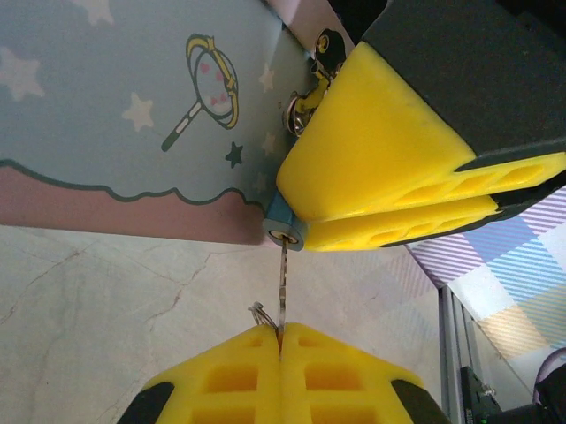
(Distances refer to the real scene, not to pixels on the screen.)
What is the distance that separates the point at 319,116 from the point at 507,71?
3.7cm

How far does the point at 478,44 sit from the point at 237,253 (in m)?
0.20

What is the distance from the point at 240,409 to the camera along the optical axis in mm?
58

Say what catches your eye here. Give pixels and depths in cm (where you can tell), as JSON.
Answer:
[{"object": "pale blue cartoon-printed tin box", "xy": [133, 115]}, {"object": "small blue-teal padlock", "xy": [286, 232], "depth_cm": 9.1}, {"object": "small ring", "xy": [257, 311]}, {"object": "thin metal key", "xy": [282, 283]}]

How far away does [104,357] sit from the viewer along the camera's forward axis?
0.14m

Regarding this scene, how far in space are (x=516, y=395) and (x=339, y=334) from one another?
463mm

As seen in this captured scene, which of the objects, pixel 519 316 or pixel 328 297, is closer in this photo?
pixel 328 297

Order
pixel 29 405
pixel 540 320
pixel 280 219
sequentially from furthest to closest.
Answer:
1. pixel 540 320
2. pixel 29 405
3. pixel 280 219

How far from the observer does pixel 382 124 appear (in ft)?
0.23

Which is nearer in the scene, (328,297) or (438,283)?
(328,297)

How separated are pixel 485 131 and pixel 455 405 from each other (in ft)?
1.29

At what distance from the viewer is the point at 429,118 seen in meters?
0.07

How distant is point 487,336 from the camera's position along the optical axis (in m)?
0.63

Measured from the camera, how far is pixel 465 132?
0.212 ft

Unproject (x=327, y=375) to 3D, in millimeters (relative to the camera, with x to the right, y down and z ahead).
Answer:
(10, 34, 72)

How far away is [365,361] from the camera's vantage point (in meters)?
0.07

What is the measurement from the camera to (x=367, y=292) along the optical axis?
36.4 centimetres

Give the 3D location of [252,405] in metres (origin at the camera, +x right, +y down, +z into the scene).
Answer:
(-0.004, 0.032, 0.057)
